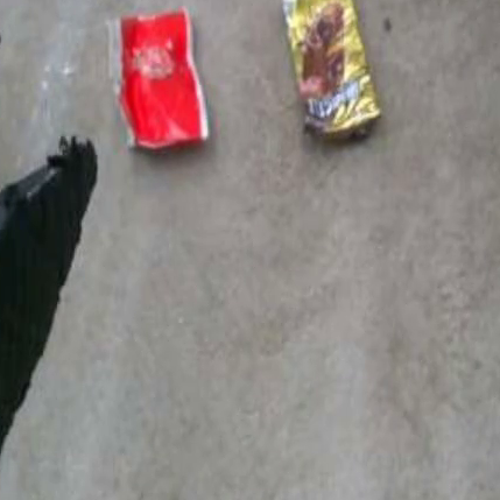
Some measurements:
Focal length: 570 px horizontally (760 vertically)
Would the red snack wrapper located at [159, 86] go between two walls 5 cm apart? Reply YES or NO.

NO

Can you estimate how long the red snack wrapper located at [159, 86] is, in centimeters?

14 cm

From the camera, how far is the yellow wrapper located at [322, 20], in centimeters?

61 cm

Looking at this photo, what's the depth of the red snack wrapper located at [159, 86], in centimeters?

58 cm

